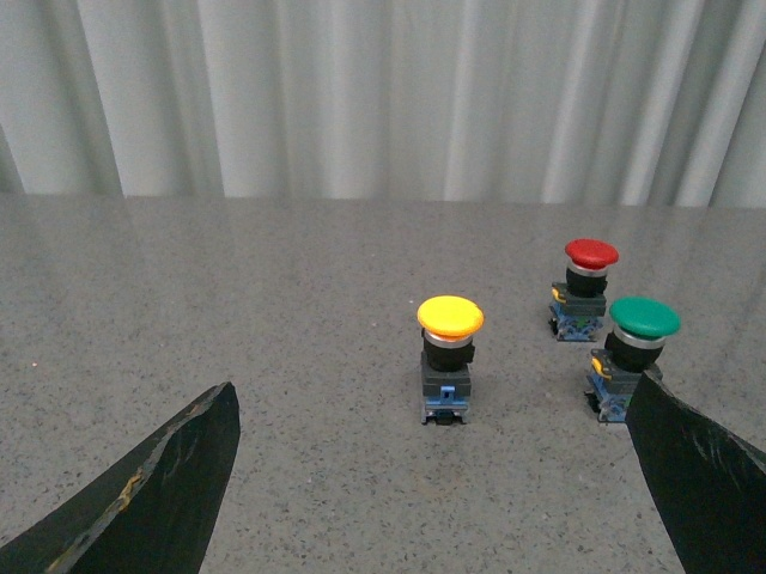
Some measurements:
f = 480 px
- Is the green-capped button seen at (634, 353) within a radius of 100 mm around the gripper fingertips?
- no
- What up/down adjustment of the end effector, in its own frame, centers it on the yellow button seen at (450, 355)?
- down: 102 mm
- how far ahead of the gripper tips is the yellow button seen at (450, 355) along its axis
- 142 mm
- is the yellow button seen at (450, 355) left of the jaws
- no
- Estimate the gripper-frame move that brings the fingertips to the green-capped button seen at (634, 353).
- right: 137 mm; down: 101 mm; forward: 143 mm
